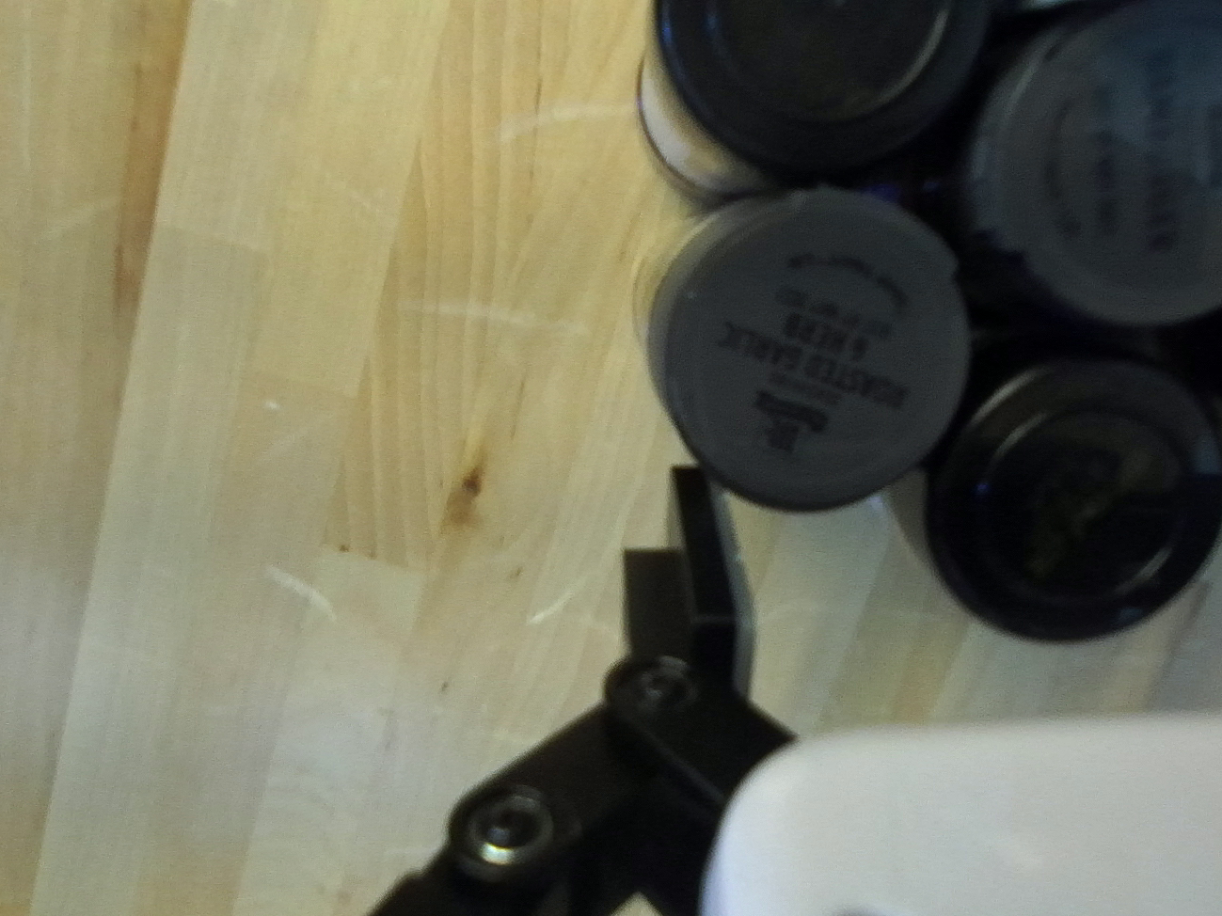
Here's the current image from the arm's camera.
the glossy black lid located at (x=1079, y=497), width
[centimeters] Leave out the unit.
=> 4.4
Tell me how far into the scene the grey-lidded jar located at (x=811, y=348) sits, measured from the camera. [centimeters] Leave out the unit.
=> 13.2
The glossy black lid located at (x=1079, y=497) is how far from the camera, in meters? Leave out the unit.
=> 0.143
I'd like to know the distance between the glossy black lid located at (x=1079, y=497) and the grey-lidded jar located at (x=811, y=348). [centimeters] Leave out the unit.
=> 4.7
